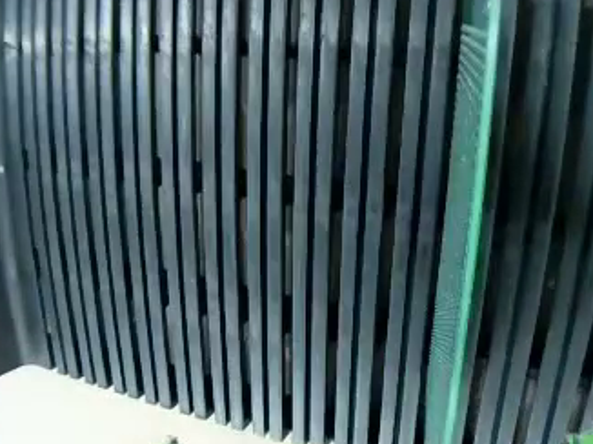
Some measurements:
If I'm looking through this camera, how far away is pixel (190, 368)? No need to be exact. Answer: 9 inches
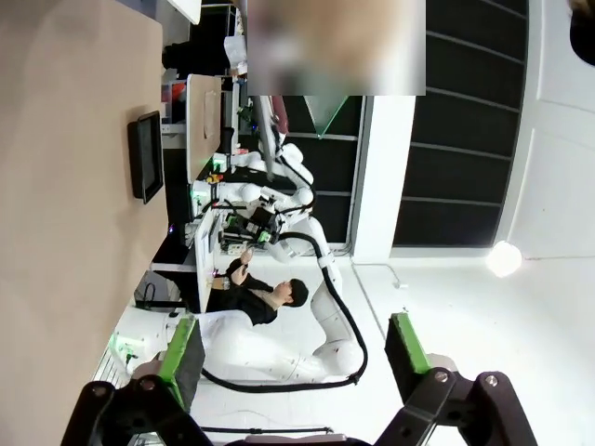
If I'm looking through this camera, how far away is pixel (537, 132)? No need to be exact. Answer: 168 inches
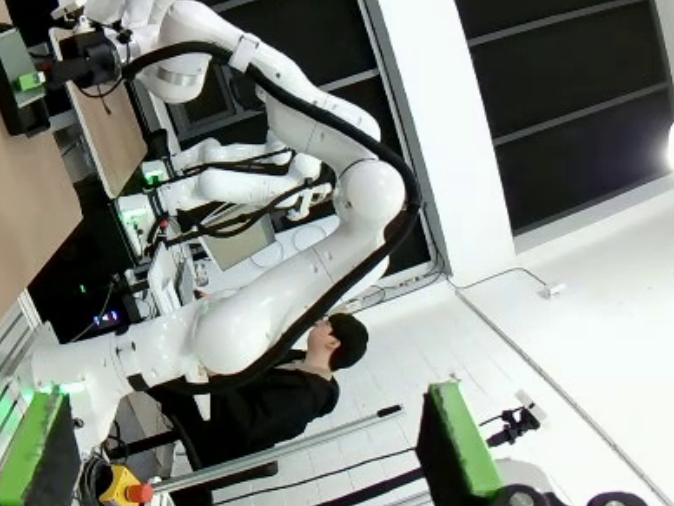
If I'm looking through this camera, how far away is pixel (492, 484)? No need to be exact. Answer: 4 inches
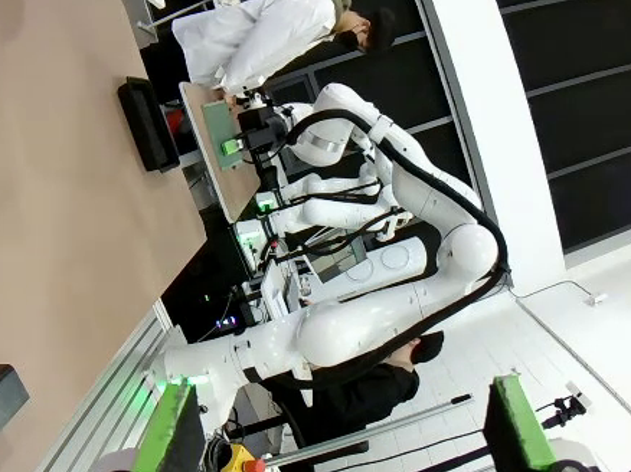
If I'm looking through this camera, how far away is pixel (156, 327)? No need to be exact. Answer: 42 inches
